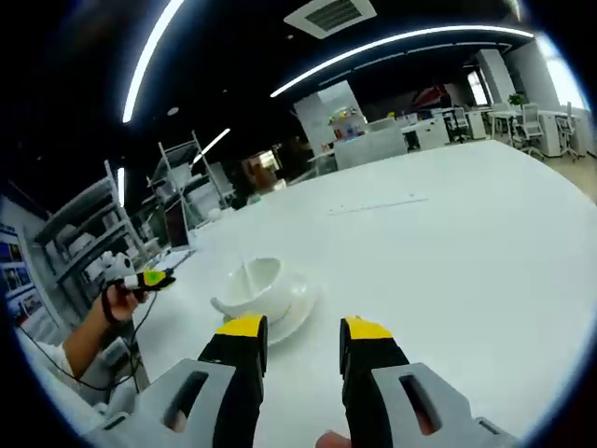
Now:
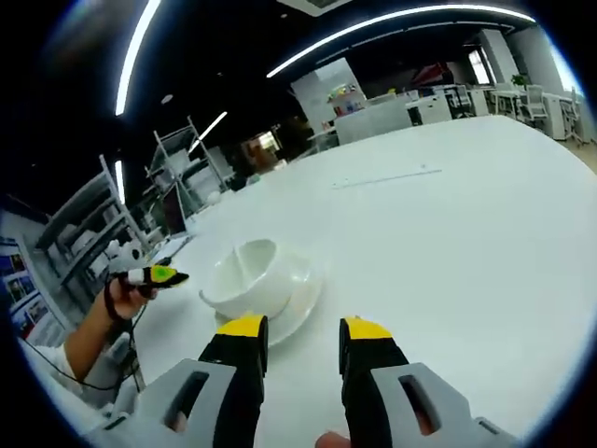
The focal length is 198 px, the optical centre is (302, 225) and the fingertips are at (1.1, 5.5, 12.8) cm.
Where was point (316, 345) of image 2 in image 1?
[308, 349]
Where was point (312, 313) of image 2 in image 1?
[306, 321]
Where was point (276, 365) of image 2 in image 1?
[274, 364]
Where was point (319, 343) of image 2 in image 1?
[311, 347]
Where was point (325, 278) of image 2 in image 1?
[320, 293]
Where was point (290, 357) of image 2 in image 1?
[286, 358]
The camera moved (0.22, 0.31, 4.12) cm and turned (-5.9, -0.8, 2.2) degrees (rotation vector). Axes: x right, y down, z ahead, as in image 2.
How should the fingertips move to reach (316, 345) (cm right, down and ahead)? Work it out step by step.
Same point in image 1: (308, 349)
Lens distortion: too large to triangulate
Depth ≈ 16.1 cm
Right of the camera ≈ 1.3 cm
Down from the camera ≈ 11.3 cm
From the fingertips = (right, down, depth) − fingertips = (1.3, 11.3, 16.1) − (1.1, 5.5, 12.8) = (0.2, 5.8, 3.3) cm
Between the fingers? no
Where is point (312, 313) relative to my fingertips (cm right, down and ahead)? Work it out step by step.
Same point in image 1: (306, 321)
Lens distortion: too large to triangulate
Depth ≈ 19.8 cm
Right of the camera ≈ 1.1 cm
Down from the camera ≈ 9.5 cm
From the fingertips = (right, down, depth) − fingertips = (1.1, 9.5, 19.8) − (1.1, 5.5, 12.8) = (0.0, 4.0, 7.0) cm
Between the fingers? no
